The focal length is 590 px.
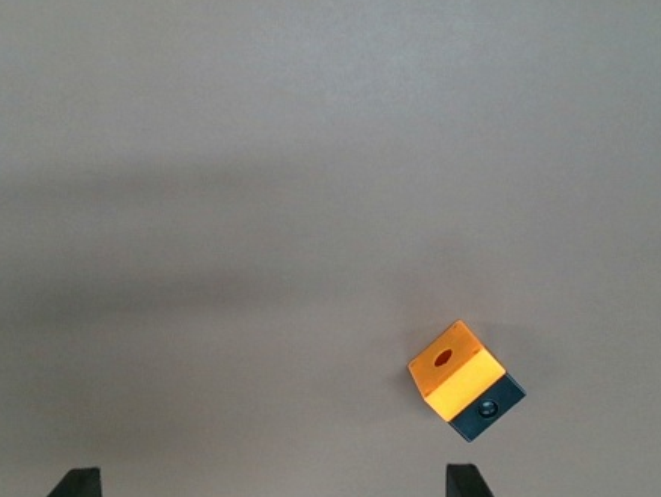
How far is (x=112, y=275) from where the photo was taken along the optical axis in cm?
55.1

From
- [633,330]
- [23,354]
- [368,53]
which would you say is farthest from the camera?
[633,330]

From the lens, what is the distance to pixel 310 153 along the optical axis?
540 mm

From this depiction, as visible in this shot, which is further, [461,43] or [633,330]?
[633,330]

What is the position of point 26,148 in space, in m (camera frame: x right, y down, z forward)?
(-0.274, -0.090, 0.517)

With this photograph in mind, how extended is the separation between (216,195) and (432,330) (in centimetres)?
25.2

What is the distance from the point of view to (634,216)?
0.58 meters

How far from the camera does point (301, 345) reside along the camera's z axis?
0.58 meters

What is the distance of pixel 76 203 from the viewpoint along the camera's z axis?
1.747 feet

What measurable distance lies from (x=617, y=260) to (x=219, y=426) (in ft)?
1.44

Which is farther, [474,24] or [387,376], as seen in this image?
[387,376]

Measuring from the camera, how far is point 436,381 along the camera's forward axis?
0.54 metres

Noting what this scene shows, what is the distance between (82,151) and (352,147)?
24.6cm

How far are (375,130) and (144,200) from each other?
223 millimetres

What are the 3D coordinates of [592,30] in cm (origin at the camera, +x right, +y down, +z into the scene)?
(23.6, -19.6, 53.5)

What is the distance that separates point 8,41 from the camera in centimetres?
49.5

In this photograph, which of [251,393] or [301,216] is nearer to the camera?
[301,216]

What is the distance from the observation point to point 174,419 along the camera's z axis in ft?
1.94

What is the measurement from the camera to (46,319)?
555mm

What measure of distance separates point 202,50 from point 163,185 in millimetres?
125

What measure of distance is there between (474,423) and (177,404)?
0.963ft

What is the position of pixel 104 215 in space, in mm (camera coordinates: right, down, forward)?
(-210, -31, 537)

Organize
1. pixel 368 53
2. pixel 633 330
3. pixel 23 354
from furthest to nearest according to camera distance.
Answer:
1. pixel 633 330
2. pixel 23 354
3. pixel 368 53
